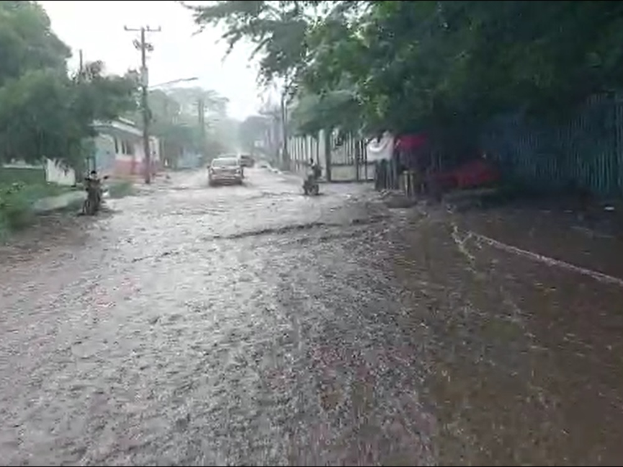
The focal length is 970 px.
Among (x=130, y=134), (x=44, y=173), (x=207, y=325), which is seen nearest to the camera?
(x=207, y=325)

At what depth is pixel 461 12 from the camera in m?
9.69

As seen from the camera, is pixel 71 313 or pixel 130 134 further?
pixel 130 134

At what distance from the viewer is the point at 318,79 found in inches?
685

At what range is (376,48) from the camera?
1236 cm

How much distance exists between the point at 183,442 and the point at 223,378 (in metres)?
1.50

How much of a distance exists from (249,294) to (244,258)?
11.5ft

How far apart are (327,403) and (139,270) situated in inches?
301

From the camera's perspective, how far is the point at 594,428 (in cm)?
528

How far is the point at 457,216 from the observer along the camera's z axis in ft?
62.4

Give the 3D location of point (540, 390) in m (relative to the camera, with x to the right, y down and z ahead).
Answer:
(1.44, 0.99, 6.13)

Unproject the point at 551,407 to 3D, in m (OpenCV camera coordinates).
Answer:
(1.41, 1.02, 5.74)

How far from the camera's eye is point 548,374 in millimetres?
6515

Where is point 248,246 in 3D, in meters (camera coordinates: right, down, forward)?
(-1.03, 0.21, 15.82)

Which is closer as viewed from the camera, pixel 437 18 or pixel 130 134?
pixel 437 18

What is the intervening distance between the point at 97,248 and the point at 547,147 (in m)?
10.6

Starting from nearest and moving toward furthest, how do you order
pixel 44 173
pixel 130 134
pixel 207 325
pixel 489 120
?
pixel 207 325 → pixel 489 120 → pixel 44 173 → pixel 130 134

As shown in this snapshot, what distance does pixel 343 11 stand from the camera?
1247 cm

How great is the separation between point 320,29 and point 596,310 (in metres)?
7.12

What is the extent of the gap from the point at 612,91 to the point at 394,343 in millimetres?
11656

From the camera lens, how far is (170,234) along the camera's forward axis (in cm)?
1850

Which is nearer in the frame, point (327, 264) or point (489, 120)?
point (327, 264)

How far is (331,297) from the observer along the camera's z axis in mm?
10125
